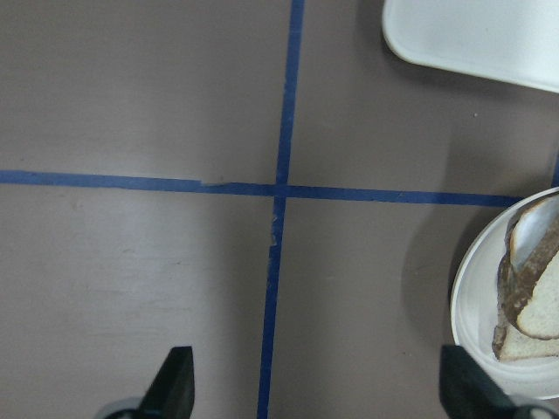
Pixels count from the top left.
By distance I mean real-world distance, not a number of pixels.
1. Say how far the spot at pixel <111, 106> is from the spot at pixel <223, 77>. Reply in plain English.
About 8.6 cm, straight-line.
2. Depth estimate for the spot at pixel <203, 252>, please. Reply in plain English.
I'd estimate 33.4 cm.
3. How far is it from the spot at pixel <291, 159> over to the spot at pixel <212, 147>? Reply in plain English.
It comes to 6.3 cm.
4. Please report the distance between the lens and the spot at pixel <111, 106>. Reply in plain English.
The depth is 30.1 cm.
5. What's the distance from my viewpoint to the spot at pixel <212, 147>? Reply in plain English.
31.6 cm or so.
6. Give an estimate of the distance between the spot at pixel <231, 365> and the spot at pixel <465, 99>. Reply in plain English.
roughly 30.1 cm
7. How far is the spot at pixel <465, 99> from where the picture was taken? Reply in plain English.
32.8 cm, roughly.
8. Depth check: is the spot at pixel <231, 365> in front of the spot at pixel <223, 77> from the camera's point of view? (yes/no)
no
